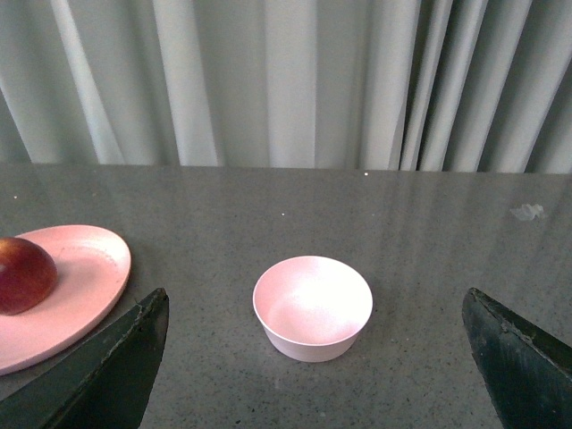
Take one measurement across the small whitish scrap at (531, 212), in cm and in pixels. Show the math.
Actual size ≈ 5.4 cm
Opposite edges: (511, 212), (543, 212)
Size in the image = 543 - 511 = 32 px
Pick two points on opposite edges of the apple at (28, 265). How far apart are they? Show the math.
Actual size ≈ 7.7 cm
Opposite edges: (28, 240), (28, 308)
Size in the image = 308 - 240 = 68 px
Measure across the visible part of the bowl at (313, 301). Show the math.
Actual size ≈ 11.8 cm
Opposite edges: (291, 259), (339, 355)
Size in the image = √((339 - 291)² + (355 - 259)²) = 107 px
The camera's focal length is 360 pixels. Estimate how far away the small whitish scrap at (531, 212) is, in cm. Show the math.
Depth = focal length · actual size / size in the image = 360 · 5.4 / 32 = 60.8 cm
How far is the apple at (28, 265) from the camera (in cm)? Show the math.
Depth = focal length · actual size / size in the image = 360 · 7.7 / 68 = 40.8 cm
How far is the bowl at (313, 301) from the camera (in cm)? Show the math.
Depth = focal length · actual size / size in the image = 360 · 11.8 / 107 = 39.7 cm
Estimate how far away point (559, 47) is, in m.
0.547
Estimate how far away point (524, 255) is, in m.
0.490
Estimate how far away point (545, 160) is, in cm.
68.0
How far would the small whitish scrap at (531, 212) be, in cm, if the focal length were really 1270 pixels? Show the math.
Depth = focal length · actual size / size in the image = 1270 · 5.4 / 32 = 214.3 cm
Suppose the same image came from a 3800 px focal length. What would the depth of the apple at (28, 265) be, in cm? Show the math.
Depth = focal length · actual size / size in the image = 3800 · 7.7 / 68 = 430.3 cm
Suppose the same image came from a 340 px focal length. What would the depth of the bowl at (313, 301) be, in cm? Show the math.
Depth = focal length · actual size / size in the image = 340 · 11.8 / 107 = 37.5 cm
